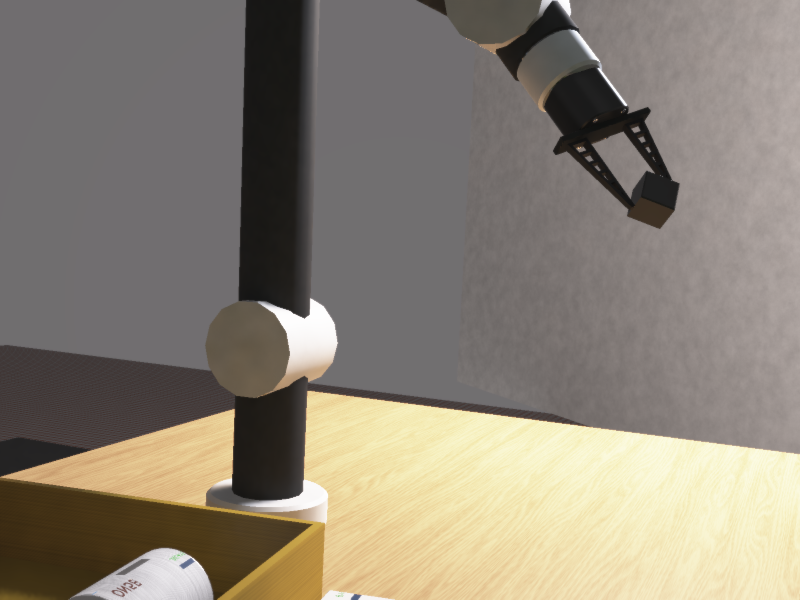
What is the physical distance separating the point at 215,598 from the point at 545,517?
17.17 inches

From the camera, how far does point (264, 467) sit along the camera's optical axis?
1.04 meters

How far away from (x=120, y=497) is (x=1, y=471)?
1.75 meters

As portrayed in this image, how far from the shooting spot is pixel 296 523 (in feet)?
2.77

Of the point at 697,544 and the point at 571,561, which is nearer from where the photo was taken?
the point at 571,561

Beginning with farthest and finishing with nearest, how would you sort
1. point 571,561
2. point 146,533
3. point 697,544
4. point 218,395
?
1. point 218,395
2. point 697,544
3. point 571,561
4. point 146,533

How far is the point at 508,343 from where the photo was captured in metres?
5.49

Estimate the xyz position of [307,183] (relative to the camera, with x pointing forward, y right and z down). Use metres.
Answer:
(1.030, -0.095, -0.120)

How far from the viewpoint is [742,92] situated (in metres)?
3.98

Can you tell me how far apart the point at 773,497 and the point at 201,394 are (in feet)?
13.72

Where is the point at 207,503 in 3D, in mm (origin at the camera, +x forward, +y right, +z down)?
(1051, -202, 214)

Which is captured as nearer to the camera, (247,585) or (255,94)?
(247,585)

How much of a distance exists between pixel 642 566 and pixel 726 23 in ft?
11.59

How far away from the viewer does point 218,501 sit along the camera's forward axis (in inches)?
40.67

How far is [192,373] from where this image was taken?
5.80 meters

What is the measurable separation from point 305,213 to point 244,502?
304mm

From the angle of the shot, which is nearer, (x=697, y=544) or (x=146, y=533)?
(x=146, y=533)

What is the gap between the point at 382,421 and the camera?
1631 millimetres

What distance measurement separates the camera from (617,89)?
4669mm

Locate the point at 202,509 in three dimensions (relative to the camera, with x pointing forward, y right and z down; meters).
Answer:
(0.868, -0.172, 0.182)

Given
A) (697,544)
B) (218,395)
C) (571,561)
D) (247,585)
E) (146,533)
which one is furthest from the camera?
(218,395)

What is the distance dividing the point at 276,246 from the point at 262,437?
0.649ft

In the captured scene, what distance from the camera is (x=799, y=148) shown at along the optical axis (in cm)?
372.9
